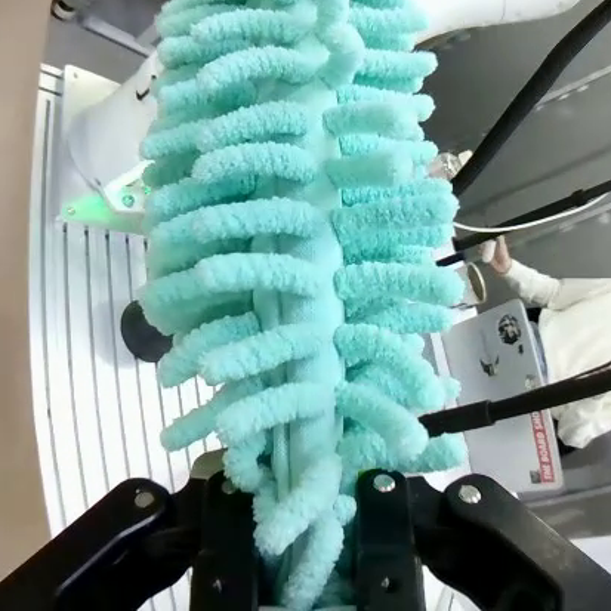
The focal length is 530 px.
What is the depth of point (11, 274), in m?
0.419
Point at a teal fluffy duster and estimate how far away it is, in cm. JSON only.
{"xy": [296, 210], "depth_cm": 10.7}
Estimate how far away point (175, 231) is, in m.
0.109
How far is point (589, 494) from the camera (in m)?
1.647
